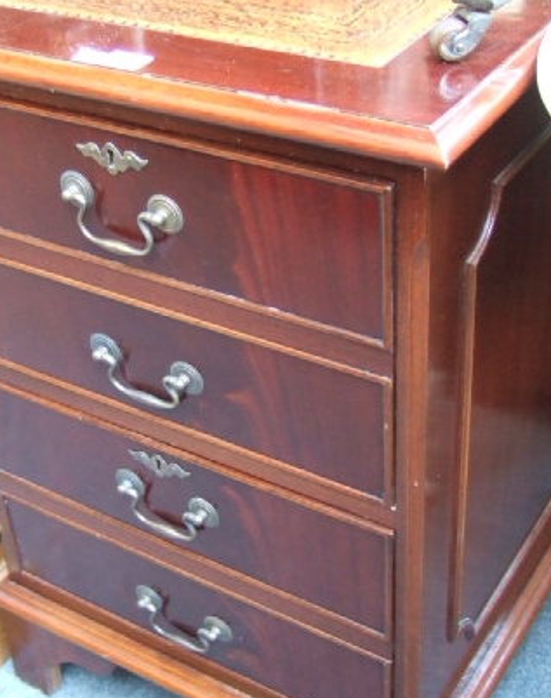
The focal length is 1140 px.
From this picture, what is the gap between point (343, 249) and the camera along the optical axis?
2.24 ft

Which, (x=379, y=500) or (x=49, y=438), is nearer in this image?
(x=379, y=500)

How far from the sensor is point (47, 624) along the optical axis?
3.57 ft

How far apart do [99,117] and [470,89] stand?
9.4 inches

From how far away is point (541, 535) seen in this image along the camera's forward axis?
3.50 feet

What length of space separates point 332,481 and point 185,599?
251mm

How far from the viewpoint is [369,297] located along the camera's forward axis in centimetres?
69

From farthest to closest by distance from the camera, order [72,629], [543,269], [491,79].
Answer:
[72,629]
[543,269]
[491,79]

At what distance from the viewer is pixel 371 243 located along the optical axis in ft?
2.20

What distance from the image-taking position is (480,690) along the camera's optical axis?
99 cm

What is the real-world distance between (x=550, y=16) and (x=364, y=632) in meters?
0.46

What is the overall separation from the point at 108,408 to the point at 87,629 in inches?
11.3

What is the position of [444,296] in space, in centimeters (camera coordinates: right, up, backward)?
(10, 3, -71)

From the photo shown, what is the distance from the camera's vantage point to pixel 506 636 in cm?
103

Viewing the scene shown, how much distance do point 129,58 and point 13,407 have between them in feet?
1.20

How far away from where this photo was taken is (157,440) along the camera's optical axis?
883 mm

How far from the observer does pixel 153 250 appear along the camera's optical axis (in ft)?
2.52

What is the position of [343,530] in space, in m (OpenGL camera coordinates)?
(0.05, -0.13, -0.82)

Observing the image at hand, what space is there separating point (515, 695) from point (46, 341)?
1.97 ft

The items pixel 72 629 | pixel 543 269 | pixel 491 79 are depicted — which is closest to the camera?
pixel 491 79

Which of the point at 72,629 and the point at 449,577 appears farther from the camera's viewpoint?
the point at 72,629

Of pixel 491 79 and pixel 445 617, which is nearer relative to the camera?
pixel 491 79

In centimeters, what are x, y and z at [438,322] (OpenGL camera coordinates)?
(10, 2, -71)
